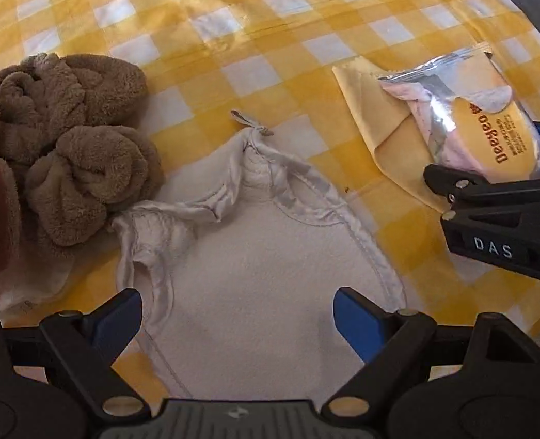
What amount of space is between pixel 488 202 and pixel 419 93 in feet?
0.289

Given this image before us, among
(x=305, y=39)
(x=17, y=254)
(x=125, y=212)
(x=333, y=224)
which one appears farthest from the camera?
(x=305, y=39)

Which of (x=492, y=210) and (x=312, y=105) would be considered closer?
(x=492, y=210)

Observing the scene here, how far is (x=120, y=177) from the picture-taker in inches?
6.27

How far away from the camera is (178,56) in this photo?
237mm

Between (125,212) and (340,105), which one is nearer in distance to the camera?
(125,212)

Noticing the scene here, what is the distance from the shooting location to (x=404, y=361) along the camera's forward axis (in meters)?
0.077

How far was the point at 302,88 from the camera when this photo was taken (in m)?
0.236

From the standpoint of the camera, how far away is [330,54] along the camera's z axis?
9.80 inches

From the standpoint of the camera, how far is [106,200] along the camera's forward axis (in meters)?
0.161

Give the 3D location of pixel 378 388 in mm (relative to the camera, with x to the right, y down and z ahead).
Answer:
(21, 33, 68)

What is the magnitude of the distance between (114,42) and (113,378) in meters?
0.245

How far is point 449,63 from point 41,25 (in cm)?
30.4

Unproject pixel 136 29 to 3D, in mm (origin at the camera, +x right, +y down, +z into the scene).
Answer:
(-95, -137, 243)

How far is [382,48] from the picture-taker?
256 mm

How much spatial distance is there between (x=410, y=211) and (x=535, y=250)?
0.099 meters

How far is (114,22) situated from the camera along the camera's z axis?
0.244m

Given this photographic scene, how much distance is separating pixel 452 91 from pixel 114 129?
0.620 feet

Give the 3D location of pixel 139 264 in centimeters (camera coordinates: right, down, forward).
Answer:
(-6.2, 2.2, 17.6)

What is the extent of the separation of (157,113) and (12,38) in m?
0.160

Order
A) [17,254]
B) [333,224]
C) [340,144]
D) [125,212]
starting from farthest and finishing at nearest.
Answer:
[340,144], [333,224], [125,212], [17,254]

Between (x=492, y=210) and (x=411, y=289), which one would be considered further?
(x=411, y=289)

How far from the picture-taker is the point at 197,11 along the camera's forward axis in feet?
0.830
